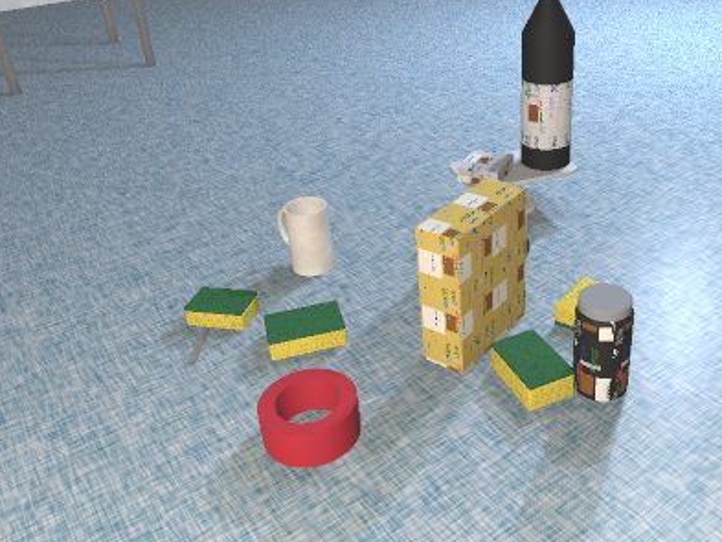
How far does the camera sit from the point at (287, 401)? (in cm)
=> 93.8 cm
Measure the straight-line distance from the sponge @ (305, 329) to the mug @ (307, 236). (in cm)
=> 19.6 cm
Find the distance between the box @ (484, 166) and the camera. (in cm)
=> 127.6 cm
